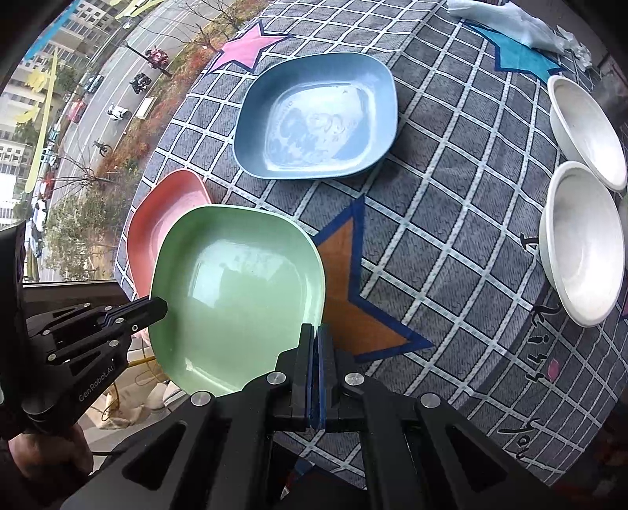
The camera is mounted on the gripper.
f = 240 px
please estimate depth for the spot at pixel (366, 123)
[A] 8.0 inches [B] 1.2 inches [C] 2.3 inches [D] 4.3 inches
A
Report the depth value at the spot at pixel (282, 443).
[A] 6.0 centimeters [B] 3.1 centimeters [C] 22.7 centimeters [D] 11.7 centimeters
C
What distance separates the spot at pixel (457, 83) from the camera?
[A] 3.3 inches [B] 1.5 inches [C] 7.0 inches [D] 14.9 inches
C
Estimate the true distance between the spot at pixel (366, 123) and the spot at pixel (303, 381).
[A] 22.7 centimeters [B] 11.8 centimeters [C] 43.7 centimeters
A
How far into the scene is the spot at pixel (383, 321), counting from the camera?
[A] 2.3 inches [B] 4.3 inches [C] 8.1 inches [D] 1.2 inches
C
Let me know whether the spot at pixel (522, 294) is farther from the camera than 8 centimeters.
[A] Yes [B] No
A
